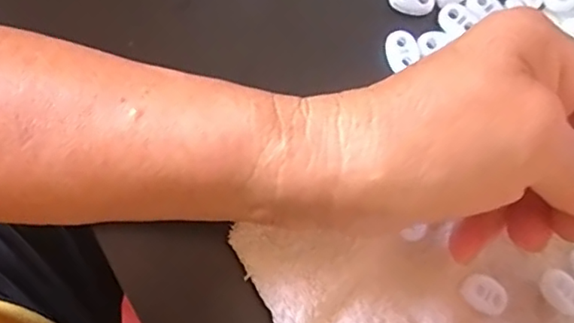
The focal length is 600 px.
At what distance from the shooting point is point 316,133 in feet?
0.653

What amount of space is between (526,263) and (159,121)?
0.180m

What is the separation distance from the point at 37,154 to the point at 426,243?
173 millimetres

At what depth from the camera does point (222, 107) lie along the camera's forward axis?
204 mm

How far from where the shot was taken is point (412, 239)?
278 mm

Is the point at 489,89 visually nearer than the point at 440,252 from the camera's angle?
Yes

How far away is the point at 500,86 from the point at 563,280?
0.428 ft

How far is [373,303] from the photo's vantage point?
0.266 meters

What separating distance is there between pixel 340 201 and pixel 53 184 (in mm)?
107

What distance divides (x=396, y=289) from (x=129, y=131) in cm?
13.9

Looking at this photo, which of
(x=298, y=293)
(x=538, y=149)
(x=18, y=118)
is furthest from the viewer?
(x=298, y=293)

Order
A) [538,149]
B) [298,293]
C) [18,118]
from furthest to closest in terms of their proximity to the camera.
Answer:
1. [298,293]
2. [18,118]
3. [538,149]

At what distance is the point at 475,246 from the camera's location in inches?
9.79

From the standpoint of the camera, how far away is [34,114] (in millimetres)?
209

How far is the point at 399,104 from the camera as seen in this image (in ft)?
0.643

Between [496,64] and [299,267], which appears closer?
[496,64]

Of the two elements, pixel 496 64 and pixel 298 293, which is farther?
pixel 298 293

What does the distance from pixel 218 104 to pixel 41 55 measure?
0.244ft

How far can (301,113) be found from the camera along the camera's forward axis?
0.205 m

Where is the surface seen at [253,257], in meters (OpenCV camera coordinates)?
(-0.015, 0.042, 0.264)

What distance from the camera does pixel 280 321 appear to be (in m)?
0.260

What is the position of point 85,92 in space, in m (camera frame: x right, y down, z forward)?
(-0.074, -0.025, 0.210)

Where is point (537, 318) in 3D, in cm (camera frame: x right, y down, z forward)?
(10.8, 6.9, 28.0)
